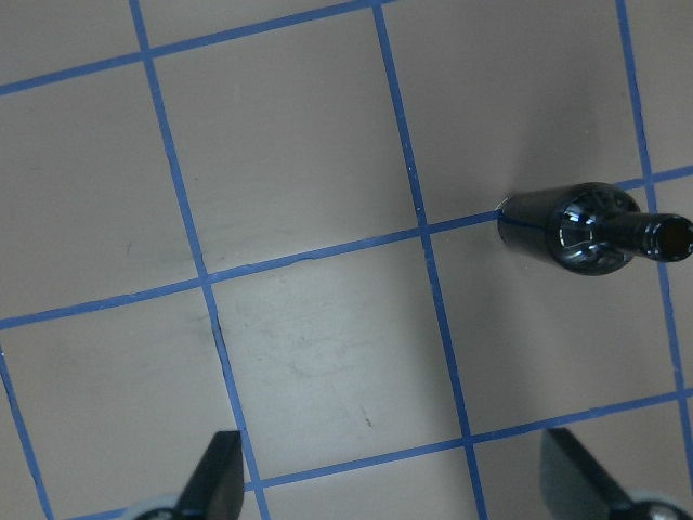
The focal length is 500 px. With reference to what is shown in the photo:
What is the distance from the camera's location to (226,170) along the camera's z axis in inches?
20.77

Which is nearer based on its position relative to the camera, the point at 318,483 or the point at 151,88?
the point at 151,88

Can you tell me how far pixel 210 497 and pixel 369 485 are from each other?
0.495 meters

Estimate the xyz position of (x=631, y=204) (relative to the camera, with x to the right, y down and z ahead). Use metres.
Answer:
(0.208, -0.041, 0.371)

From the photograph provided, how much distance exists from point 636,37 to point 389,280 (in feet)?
1.168

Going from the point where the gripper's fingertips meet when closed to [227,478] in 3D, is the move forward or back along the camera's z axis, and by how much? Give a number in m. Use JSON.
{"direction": "back", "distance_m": 0.032}

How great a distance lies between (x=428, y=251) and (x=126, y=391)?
1.199ft

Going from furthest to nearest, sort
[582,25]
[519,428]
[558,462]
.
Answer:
1. [519,428]
2. [582,25]
3. [558,462]

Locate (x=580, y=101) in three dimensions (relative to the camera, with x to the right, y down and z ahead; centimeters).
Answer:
(23.8, -16.4, 51.9)

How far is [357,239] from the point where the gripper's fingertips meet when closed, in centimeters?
38.3

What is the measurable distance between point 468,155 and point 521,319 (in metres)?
0.185

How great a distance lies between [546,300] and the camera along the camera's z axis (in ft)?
1.775

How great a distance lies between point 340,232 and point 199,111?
193 mm

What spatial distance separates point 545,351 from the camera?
0.547 m

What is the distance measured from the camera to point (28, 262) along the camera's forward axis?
0.538 m

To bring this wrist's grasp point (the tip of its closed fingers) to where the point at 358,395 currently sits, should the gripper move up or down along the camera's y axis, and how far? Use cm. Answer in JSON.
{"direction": "down", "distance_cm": 9.3}

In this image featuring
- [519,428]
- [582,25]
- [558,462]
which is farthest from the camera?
[519,428]

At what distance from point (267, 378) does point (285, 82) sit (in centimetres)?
31.6

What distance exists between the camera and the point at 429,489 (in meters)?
0.564

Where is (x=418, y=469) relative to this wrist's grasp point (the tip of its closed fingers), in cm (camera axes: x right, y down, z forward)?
(6.4, 17.8, 40.1)

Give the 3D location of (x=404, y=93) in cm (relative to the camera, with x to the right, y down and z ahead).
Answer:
(5.5, -17.1, 51.9)

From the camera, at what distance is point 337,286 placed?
0.540 meters

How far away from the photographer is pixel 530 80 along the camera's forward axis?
1.696 feet

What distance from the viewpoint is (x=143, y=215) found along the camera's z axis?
1.747 feet

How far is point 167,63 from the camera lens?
516 mm

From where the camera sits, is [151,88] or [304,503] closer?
[151,88]
